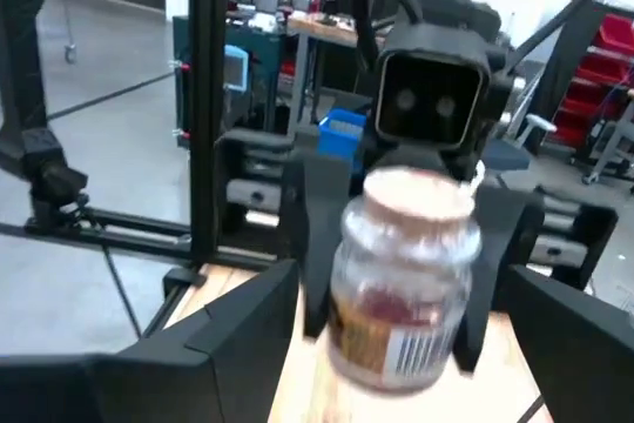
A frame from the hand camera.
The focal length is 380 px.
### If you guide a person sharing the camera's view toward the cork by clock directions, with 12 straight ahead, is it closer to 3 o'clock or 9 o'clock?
3 o'clock

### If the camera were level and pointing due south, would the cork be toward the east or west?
West

